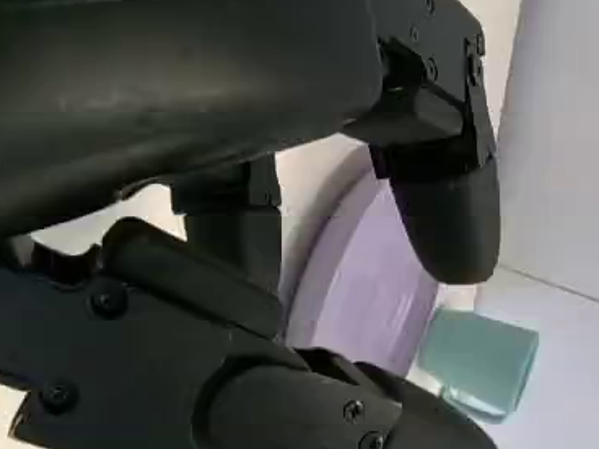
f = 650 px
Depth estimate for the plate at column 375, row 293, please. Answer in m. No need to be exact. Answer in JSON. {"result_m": 0.42}
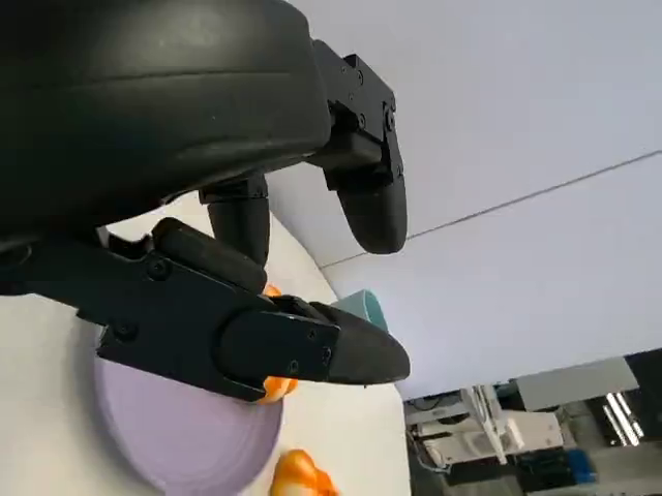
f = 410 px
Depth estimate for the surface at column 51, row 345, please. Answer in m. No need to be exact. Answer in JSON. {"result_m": 0.24}
